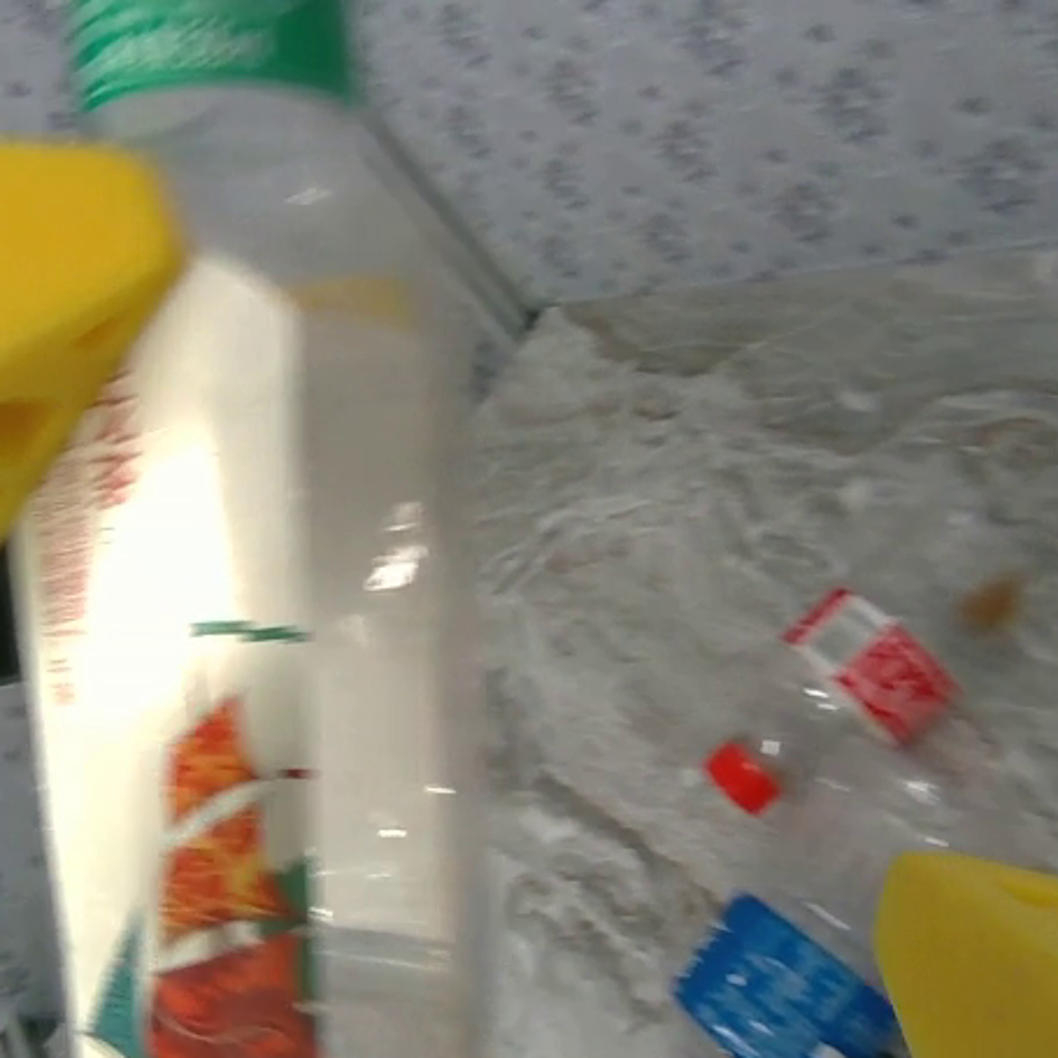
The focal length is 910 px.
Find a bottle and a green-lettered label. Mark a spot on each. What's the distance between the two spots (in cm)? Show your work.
Bottle: at (787, 1024), depth ≈ 29.1 cm
Green-lettered label: at (131, 45), depth ≈ 11.4 cm
Gap across the image ≈ 26.5 cm
Depth gap = 29.1 - 11.4 = 17.7 cm
Straight-line distance = √(gap across the image² + depth gap²) = √(26.5² + 17.7²) = 31.9 cm
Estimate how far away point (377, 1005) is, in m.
0.113
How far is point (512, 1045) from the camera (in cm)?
41.1
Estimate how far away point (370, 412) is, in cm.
10.6
